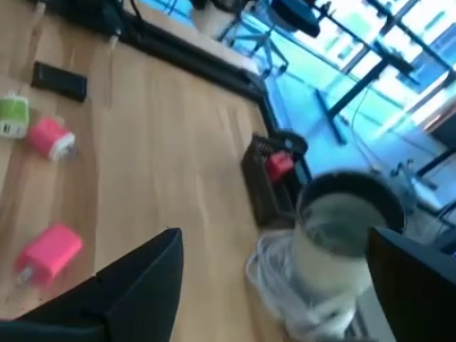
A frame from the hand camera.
is the pink plug-shaped block near 56,246 left of the jaws
Return JSON.
Answer:
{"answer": true}
In the image, to point at the pink plug-shaped block near 56,246, up or down for the end effector? Return JSON.
Answer:
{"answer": "down"}
Distance the end effector must still advance to draw even with the pink plug-shaped block near 56,246? (Unit: cm) No need to be exact. Return JSON.
Answer:
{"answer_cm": 16}
